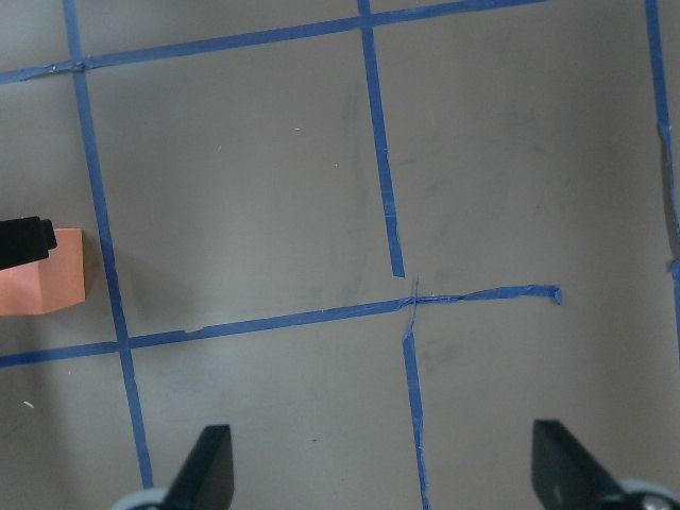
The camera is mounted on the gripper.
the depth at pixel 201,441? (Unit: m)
approximately 0.134 metres
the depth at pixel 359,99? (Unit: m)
approximately 0.408 metres
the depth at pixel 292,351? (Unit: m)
approximately 0.428 metres
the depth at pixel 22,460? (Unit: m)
approximately 0.438 metres
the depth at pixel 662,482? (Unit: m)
approximately 0.438 metres
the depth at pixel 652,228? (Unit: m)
approximately 0.417 metres
